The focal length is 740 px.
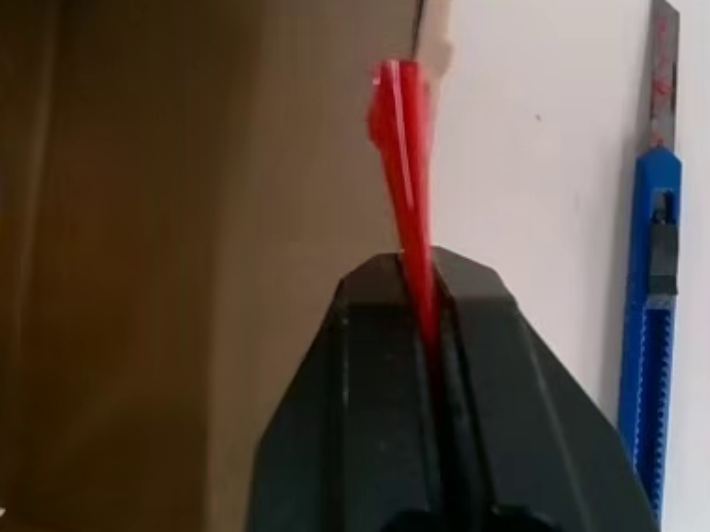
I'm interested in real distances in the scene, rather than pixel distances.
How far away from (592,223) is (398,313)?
0.148 meters

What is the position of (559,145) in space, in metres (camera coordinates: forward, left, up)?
(0.205, -0.057, 0.034)

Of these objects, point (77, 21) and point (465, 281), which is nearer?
point (465, 281)

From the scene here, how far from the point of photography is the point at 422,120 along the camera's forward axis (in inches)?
3.08

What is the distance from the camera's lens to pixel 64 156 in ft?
0.587

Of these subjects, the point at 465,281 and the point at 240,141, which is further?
the point at 240,141

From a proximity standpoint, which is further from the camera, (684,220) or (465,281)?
(684,220)

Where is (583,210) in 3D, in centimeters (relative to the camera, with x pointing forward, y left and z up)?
(20.6, -6.4, 1.6)

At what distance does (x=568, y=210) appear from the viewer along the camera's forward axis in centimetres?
20.5

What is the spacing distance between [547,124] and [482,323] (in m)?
0.146

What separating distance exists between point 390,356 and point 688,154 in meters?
0.180

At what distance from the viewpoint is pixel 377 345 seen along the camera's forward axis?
69mm

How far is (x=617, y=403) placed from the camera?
0.205 metres

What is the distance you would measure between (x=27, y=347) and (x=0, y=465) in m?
0.027

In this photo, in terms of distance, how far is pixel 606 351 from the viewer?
0.207 metres

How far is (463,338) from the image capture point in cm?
7.0

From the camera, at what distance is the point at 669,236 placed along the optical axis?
0.628ft
